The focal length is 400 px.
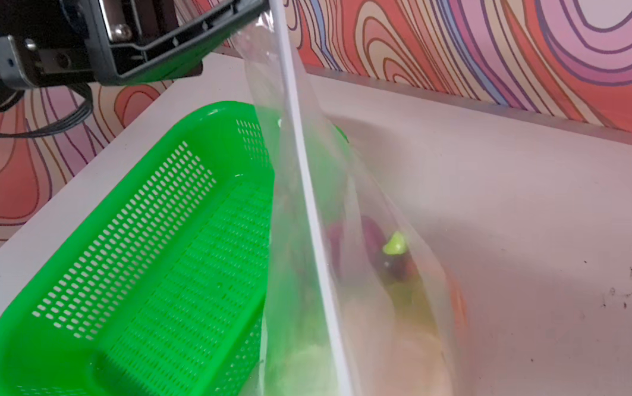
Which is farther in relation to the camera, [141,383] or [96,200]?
[96,200]

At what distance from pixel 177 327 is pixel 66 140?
0.48m

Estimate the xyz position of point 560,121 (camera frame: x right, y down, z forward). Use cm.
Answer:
(31.4, -9.1, 48.5)

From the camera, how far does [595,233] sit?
0.37 meters

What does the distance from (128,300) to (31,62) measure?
381 millimetres

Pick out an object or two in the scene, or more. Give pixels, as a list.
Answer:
- stiffer zipper (314,218)

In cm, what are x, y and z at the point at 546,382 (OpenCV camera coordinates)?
(19.6, 14.7, 30.9)

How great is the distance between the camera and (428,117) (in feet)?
1.81

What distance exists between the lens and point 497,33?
0.48m

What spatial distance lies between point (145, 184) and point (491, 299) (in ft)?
1.36

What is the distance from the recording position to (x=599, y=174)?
0.41 m

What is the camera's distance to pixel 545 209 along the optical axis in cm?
40.5

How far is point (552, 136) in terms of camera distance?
460 mm

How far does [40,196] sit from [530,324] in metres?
0.82

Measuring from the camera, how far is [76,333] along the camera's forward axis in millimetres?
474

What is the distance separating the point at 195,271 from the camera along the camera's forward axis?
0.51 meters

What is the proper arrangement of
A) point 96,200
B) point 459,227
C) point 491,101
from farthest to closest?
point 96,200 → point 491,101 → point 459,227

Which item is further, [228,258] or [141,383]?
[228,258]
